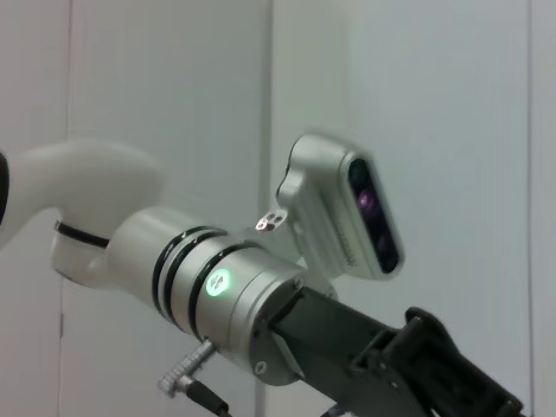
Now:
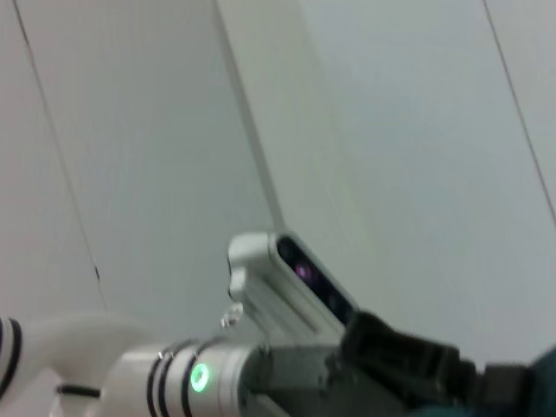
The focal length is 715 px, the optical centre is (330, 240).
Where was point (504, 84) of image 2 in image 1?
[524, 198]
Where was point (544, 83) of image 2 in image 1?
out of view
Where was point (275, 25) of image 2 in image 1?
[316, 56]
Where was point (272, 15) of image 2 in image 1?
[316, 45]
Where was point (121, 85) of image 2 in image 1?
[146, 63]
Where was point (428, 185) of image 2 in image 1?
[416, 268]
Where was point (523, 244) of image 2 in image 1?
[493, 365]
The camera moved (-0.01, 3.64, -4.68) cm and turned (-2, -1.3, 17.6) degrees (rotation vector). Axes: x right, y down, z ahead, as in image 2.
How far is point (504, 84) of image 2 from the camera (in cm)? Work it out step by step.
Match in image 1: (524, 198)
Lens distortion: small
Without the rotation = (524, 198) rotated by (2, 1.3, -17.6) degrees = (516, 113)
Shift in y = 113 − 84 = 29 px
Pixels from centre = 113 − 240 = -127 px
Depth = (focal length × move down − pixels from centre × move ahead) / shift = (715 × 3.64 − (-127) × (-4.68)) / 29 = (2602.6 − 594.36) / 29 = 2008.24 / 29 = 69.2 cm
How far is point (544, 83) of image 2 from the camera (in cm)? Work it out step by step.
Match in image 1: out of view, so can't triangulate
Depth ≈ 63.5 cm
